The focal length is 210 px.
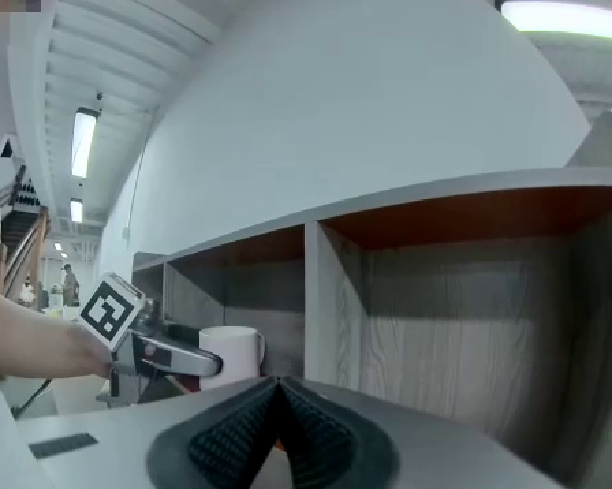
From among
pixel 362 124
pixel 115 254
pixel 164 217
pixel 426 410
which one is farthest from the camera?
pixel 115 254

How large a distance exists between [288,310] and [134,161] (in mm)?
2402

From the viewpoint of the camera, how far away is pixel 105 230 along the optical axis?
2711mm

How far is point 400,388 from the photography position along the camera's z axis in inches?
8.26

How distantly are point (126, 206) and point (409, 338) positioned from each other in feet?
7.257

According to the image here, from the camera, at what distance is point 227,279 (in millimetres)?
423

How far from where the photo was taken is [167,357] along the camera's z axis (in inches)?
6.98

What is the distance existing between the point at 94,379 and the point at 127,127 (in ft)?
7.854

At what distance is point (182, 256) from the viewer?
0.296 m

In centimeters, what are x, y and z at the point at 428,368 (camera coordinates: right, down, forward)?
(14.8, 13.8, 20.1)

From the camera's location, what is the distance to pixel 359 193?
0.987 feet

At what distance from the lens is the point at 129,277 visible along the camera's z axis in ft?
3.510

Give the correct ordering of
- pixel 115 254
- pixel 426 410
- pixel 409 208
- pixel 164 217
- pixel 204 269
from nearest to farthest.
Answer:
1. pixel 409 208
2. pixel 426 410
3. pixel 204 269
4. pixel 164 217
5. pixel 115 254

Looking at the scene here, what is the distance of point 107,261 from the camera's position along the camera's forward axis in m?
2.080

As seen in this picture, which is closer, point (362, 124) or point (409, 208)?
point (409, 208)

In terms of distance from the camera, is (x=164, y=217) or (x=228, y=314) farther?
(x=164, y=217)

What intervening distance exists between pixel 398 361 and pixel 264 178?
0.400 meters

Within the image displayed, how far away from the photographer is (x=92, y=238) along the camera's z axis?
327.7 cm

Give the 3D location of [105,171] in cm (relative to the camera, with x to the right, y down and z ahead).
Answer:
(-281.6, -118.8, 214.6)

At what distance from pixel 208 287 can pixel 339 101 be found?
0.442m

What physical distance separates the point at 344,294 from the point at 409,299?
0.320 feet

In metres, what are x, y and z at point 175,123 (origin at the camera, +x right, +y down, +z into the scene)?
(-0.693, -0.701, 0.951)

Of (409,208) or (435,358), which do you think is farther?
(435,358)
